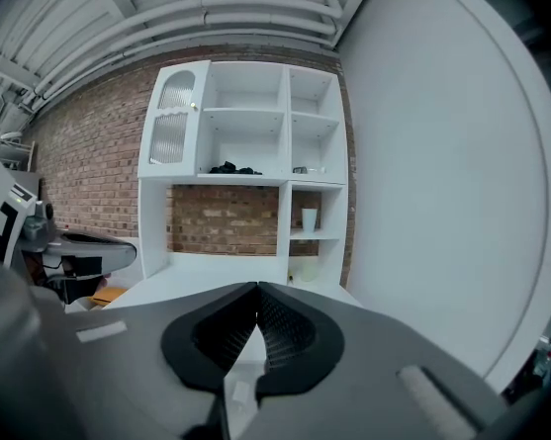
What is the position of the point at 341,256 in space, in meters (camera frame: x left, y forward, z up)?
(-0.331, 0.715, -0.183)

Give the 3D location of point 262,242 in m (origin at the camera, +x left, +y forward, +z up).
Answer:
(0.083, 0.972, -0.150)

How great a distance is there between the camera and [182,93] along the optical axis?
505 millimetres

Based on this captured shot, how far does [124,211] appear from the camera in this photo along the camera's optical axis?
2.558 ft

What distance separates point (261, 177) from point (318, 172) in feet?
1.04

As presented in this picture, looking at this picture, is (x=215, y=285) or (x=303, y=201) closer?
(x=215, y=285)

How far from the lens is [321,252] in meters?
0.88

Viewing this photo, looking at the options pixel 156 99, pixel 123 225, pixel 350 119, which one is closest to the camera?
pixel 156 99

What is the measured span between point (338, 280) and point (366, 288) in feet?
1.11

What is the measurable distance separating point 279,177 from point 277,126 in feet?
1.11

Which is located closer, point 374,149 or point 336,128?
point 336,128

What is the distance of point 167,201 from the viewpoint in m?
0.84

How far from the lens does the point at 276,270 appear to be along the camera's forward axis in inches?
35.47

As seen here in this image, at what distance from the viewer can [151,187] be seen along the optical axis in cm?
61.7

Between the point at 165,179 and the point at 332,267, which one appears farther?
the point at 332,267

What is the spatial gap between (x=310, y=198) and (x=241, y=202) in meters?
0.45

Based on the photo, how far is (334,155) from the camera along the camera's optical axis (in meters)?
0.73

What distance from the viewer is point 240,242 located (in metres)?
0.95

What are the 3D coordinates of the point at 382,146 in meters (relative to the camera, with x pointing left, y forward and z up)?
(-0.640, 0.734, 0.420)

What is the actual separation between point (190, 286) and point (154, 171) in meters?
0.56

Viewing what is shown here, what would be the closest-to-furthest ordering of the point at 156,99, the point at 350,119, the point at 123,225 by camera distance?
the point at 156,99 < the point at 123,225 < the point at 350,119

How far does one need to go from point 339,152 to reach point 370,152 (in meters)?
0.35

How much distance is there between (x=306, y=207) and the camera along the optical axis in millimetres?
988
